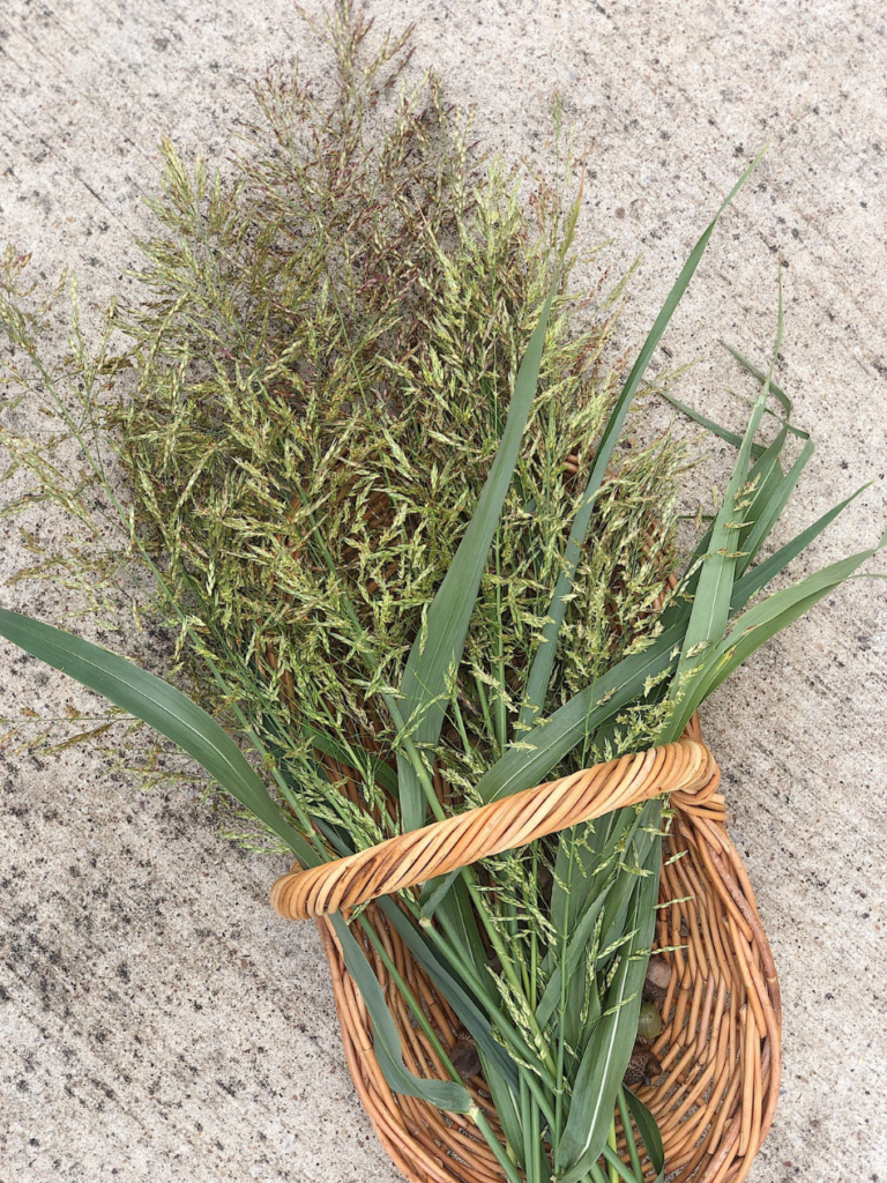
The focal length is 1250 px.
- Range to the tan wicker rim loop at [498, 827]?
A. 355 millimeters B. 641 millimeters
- B. 641 millimeters
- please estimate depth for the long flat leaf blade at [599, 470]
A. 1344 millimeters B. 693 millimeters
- B. 693 millimeters
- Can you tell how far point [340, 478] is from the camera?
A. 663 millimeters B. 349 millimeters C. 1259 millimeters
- A. 663 millimeters
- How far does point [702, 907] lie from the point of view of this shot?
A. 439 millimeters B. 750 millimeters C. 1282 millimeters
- B. 750 millimeters
